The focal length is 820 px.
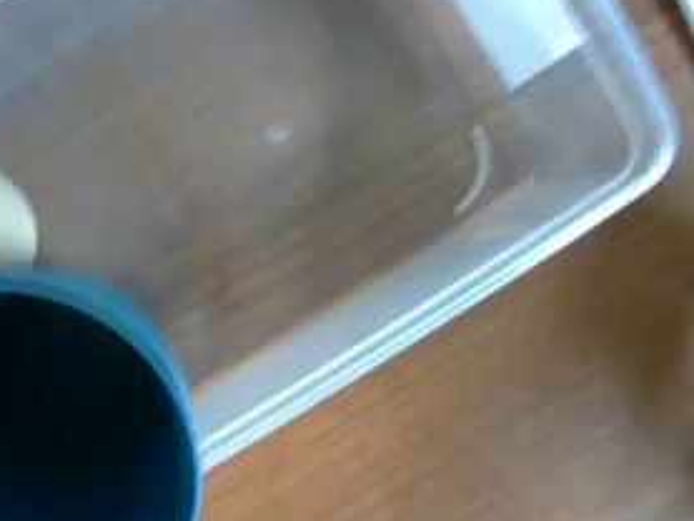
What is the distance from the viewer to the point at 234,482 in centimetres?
37.2

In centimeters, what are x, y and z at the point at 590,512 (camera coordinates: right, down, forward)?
(10.8, 11.6, 39.4)

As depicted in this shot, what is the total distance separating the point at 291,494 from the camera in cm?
37.5

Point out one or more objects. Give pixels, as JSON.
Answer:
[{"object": "blue cup", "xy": [1, 467]}]

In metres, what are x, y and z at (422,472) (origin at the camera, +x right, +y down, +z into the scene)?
(0.033, 0.098, 0.384)

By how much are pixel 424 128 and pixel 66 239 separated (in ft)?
0.561

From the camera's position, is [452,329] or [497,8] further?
[452,329]

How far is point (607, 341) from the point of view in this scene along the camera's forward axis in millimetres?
397

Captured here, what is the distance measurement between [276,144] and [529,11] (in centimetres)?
11.6

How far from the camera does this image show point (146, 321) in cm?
36.6

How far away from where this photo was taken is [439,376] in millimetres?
387

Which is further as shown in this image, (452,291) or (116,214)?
(116,214)

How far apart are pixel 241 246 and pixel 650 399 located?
197mm

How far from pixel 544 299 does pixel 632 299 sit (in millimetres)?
39

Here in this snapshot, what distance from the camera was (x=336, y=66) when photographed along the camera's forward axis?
15.06 inches

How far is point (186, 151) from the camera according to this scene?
1.222 ft

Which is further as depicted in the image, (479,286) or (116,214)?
(116,214)

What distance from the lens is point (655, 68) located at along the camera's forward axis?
403mm
